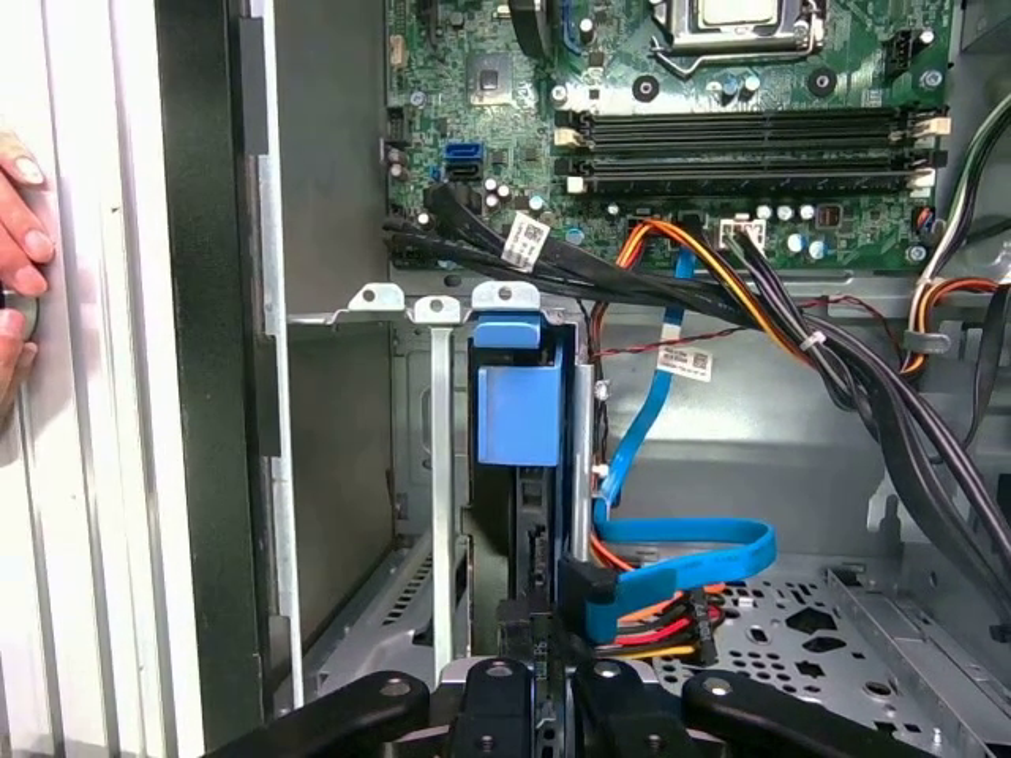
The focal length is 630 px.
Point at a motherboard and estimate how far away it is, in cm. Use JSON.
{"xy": [784, 119], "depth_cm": 27.0}
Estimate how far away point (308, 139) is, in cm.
21.9
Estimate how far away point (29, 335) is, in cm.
35.9
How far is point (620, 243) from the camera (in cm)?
28.8
